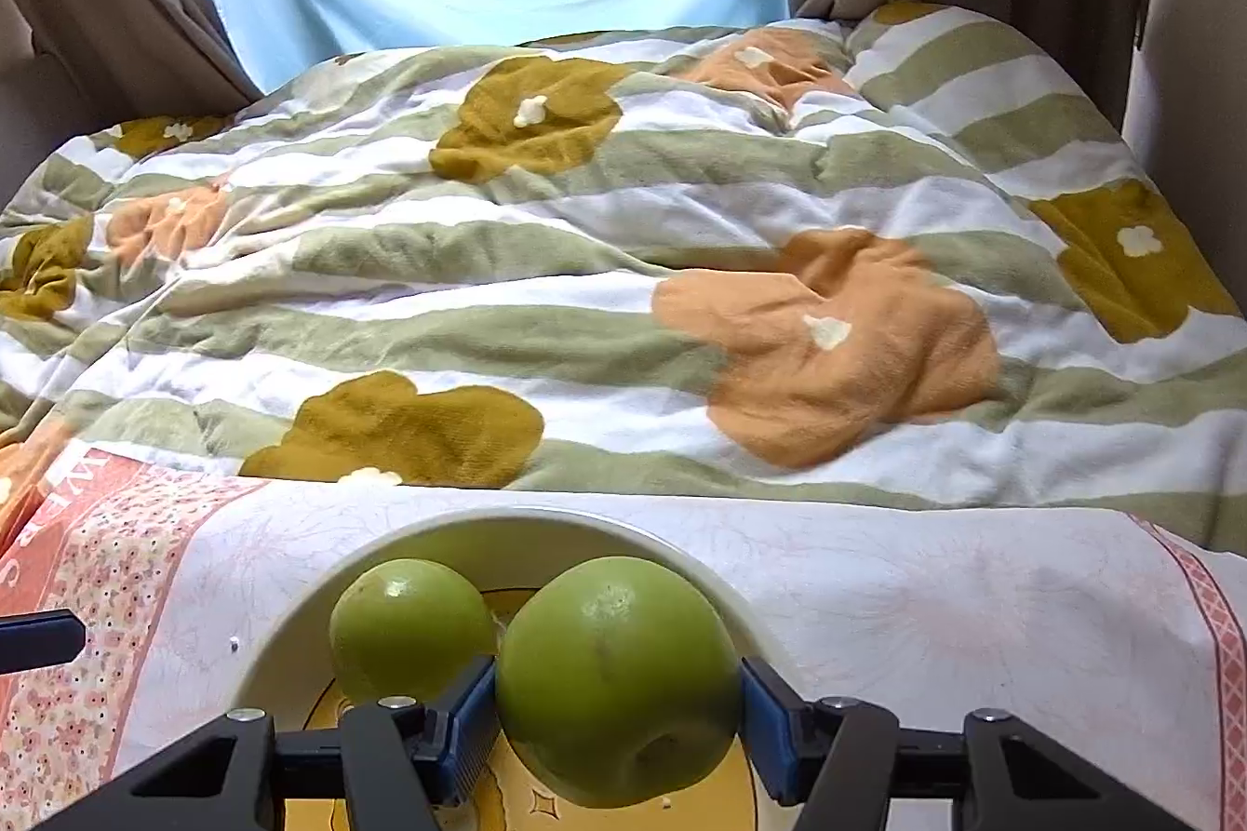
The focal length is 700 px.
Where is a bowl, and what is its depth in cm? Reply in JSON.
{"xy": [512, 549], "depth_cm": 23.4}
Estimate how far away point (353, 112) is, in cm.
89.3
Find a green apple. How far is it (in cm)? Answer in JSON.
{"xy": [615, 675], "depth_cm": 11.5}
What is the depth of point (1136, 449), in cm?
40.7
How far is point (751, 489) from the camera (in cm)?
47.5
